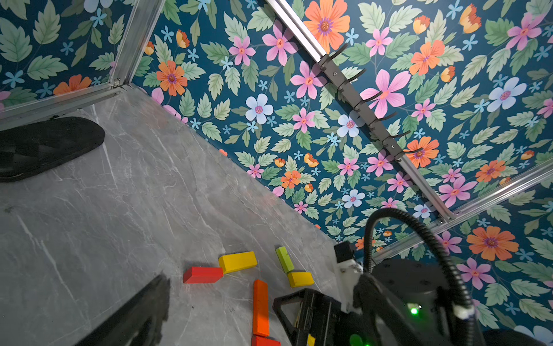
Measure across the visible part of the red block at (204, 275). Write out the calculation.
True size ≈ 6.6 cm
Opposite edges: (183, 275), (223, 275)
Apparent size = 223 − 183 = 40 px
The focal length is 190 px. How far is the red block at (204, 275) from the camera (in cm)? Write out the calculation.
Depth = focal length × true size / apparent size = 190 × 6.6 / 40 = 31.4 cm
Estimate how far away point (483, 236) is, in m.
0.68
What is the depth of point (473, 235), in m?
0.71
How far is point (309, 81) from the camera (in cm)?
55.6
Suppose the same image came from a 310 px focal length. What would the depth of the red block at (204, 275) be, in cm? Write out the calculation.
Depth = focal length × true size / apparent size = 310 × 6.6 / 40 = 51.1 cm
